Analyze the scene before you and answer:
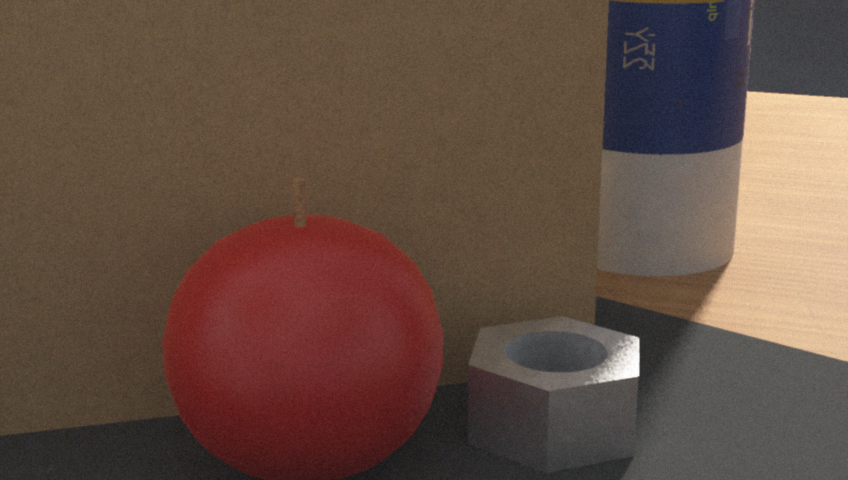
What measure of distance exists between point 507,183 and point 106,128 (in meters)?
0.10

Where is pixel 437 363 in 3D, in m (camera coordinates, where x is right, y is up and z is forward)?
(0.003, -0.027, 0.278)

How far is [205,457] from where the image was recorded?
11.68 inches

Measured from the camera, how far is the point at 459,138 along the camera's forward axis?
1.029 ft

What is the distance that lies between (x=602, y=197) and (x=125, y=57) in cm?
17.6

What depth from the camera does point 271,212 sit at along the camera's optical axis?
0.31 m

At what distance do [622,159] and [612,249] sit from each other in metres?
0.03

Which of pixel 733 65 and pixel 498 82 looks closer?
pixel 498 82

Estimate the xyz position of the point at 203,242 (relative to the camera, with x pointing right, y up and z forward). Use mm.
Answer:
(-52, -1, 305)

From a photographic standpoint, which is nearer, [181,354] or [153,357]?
[181,354]

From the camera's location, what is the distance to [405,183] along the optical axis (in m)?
0.31

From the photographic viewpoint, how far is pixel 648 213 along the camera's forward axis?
406 mm

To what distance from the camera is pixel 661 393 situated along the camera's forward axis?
1.078ft

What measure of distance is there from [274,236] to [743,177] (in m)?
0.30

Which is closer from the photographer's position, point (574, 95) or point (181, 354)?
point (181, 354)

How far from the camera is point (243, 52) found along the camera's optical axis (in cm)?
29.4

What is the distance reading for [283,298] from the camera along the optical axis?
0.847ft
